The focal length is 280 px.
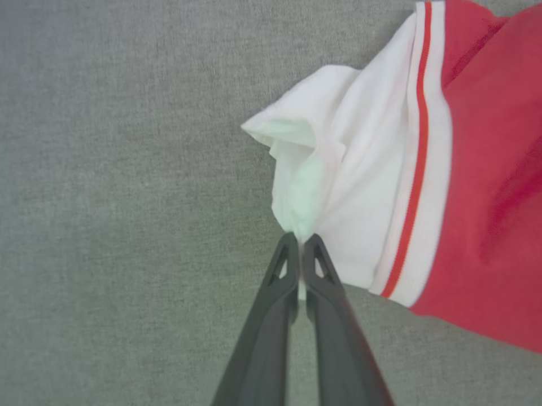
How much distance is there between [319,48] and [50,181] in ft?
0.63

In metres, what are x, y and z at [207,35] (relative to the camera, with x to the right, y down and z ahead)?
(-0.043, -0.113, 0.188)

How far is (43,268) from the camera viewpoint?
184mm

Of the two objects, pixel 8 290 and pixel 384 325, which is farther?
pixel 8 290

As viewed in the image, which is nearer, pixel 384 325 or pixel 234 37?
pixel 384 325

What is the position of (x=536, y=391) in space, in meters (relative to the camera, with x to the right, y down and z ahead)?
(0.152, 0.110, 0.137)

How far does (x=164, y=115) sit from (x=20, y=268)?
0.434 ft

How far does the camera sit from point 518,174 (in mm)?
124

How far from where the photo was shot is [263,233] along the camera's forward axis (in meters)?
0.16

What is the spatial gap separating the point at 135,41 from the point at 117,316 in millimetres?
180

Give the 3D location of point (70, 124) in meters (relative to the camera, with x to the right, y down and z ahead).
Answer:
(-0.132, -0.052, 0.196)

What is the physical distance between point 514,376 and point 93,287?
0.822 feet

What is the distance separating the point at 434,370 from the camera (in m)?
0.14

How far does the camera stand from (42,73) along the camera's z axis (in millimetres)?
209

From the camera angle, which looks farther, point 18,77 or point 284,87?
point 18,77

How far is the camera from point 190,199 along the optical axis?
6.78 inches

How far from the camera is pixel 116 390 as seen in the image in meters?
0.17

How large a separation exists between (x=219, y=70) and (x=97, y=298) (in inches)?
6.21

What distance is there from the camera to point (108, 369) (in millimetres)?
171

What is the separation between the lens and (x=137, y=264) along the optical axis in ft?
0.57

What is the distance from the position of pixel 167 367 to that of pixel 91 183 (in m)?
0.12
